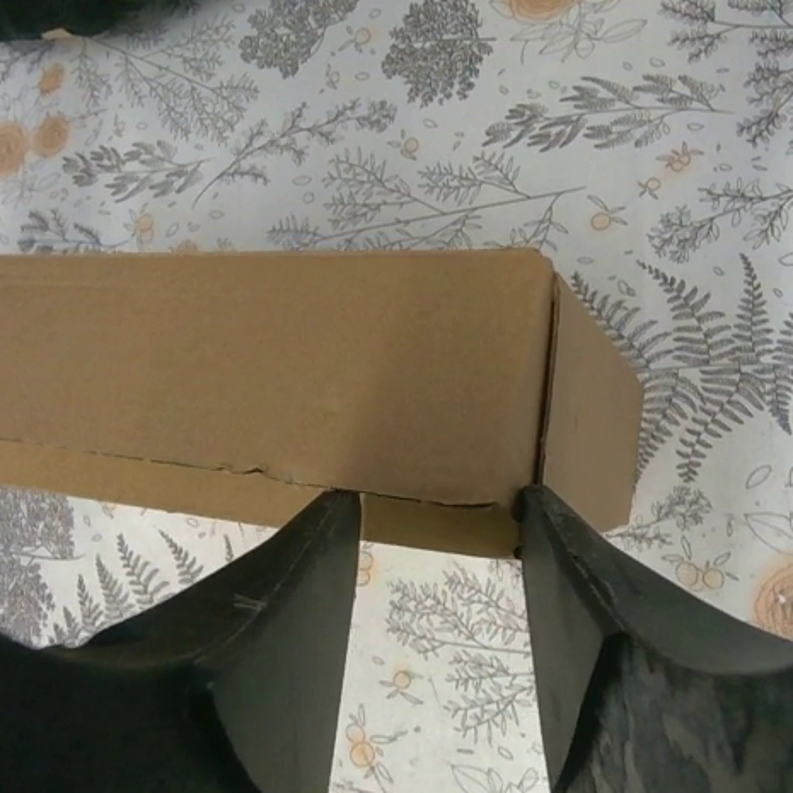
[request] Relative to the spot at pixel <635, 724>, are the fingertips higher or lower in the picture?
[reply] Higher.
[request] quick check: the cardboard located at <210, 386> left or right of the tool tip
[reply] Left.
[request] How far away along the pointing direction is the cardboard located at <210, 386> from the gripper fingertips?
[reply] 32 millimeters.
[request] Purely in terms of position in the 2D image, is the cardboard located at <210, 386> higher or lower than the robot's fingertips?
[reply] Higher.
